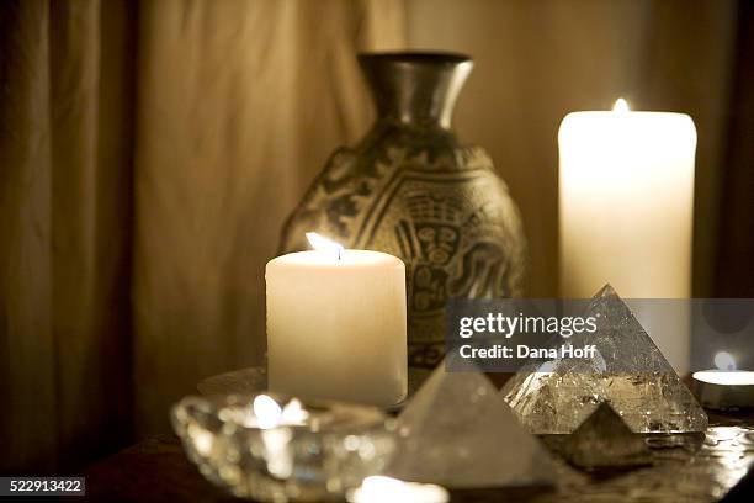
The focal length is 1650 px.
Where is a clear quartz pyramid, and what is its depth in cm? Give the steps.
Pixel: (605, 379)
Edge pixels: (504, 386), (679, 379)
Span in the image = √((679 - 504)² + (386 - 379)²) = 175 px
Real span ≈ 9.0 cm
Depth = focal length × real span / span in the image = 1650 × 9.0 / 175 = 84.9 cm
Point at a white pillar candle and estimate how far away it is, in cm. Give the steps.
Pixel: (630, 213)
Edge pixels: (617, 102), (676, 369)
Span in the image = √((676 - 617)² + (369 - 102)²) = 273 px
Real span ≈ 15.7 cm
Depth = focal length × real span / span in the image = 1650 × 15.7 / 273 = 94.9 cm
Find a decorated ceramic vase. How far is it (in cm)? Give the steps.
Pixel: (418, 196)
Edge pixels: (381, 53), (440, 359)
Span in the image = √((440 - 381)² + (359 - 53)²) = 312 px
Real span ≈ 17.6 cm
Depth = focal length × real span / span in the image = 1650 × 17.6 / 312 = 93.1 cm
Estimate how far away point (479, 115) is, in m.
1.130
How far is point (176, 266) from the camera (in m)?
1.050
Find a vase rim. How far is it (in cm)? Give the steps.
Pixel: (417, 57)
Edge pixels: (357, 54), (471, 58)
Span in the image = √((471 - 357)² + (58 - 54)²) = 114 px
Real span ≈ 6.4 cm
Depth = focal length × real span / span in the image = 1650 × 6.4 / 114 = 92.6 cm
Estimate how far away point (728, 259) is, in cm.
112.9
